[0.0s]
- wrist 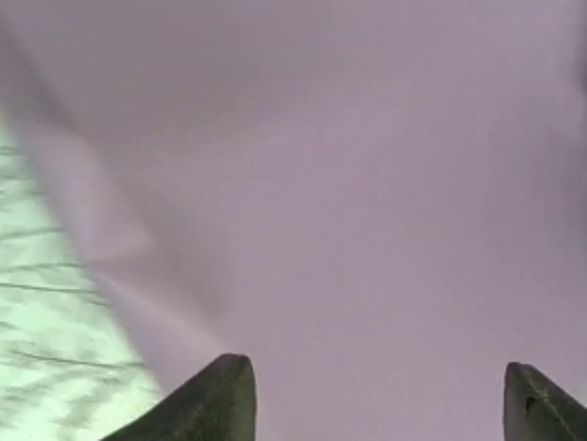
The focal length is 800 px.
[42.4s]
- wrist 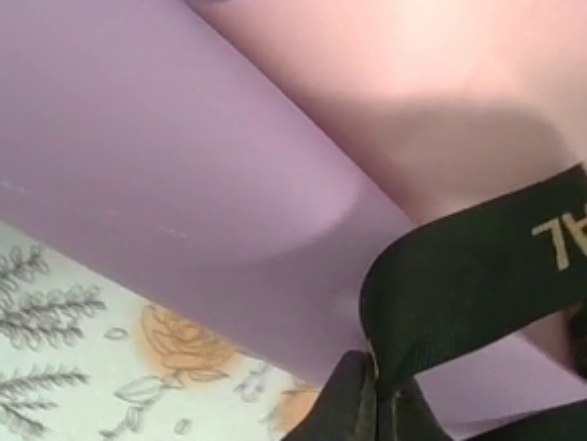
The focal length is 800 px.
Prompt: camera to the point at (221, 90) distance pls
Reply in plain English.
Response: It's about 13.8 cm away.

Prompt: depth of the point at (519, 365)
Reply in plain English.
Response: It's about 15.0 cm away.

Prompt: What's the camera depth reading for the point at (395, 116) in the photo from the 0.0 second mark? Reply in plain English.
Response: The point at (395, 116) in the photo from the 0.0 second mark sits about 25.0 cm away.

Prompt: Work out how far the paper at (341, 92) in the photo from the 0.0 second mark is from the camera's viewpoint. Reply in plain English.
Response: I'd say 24.2 cm.

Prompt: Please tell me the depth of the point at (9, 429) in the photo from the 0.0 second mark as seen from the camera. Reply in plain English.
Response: 22.7 cm, roughly.

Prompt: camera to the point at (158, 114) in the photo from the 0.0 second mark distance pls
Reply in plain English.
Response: Maybe 22.4 cm.

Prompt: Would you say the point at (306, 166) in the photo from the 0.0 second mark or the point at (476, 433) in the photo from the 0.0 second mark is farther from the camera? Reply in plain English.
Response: Looks like the point at (476, 433) in the photo from the 0.0 second mark.

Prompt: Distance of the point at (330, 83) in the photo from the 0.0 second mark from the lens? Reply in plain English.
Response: It's roughly 24.0 cm from the lens.

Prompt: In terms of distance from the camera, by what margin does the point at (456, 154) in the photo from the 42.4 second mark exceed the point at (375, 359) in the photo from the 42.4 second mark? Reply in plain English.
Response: My estimate is 2.4 cm.

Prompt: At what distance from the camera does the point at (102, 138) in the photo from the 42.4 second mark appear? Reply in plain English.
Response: Close to 13.4 cm.

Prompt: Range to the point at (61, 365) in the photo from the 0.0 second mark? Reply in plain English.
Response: 23.0 cm or so.

